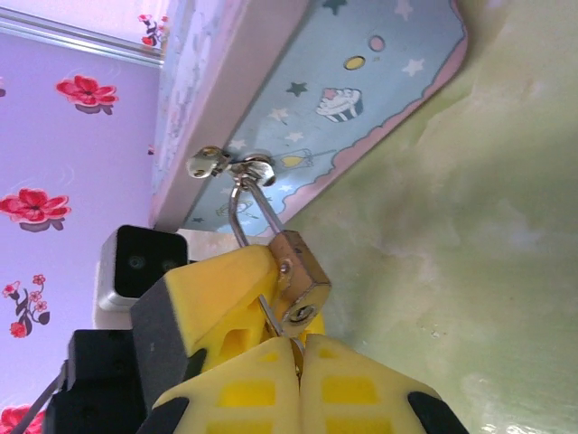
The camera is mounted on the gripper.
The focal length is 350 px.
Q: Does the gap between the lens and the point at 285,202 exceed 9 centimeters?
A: yes
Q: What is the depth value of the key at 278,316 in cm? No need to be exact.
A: ~11 centimeters
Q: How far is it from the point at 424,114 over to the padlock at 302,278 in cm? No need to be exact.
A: ~8 centimeters
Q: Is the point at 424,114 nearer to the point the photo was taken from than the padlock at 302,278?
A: no
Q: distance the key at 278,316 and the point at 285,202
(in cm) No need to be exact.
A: ~9 centimeters
